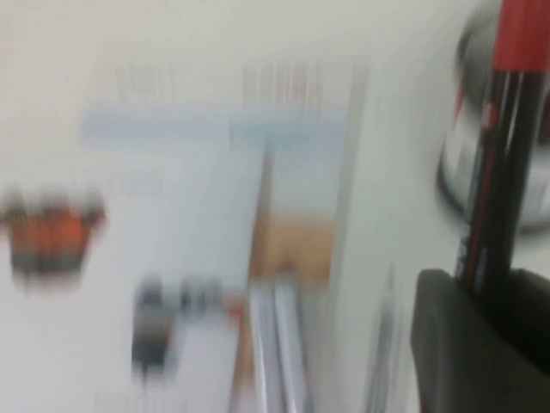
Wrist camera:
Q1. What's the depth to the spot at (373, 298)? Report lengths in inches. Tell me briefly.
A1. 12.3in, roughly.

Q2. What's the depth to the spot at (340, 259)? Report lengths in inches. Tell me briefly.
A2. 12.9in, roughly.

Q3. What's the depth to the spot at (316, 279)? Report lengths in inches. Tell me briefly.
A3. 12.7in, roughly.

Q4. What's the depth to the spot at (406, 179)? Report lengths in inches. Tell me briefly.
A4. 13.9in, roughly.

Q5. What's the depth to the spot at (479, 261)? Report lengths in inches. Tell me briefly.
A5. 4.5in, roughly.

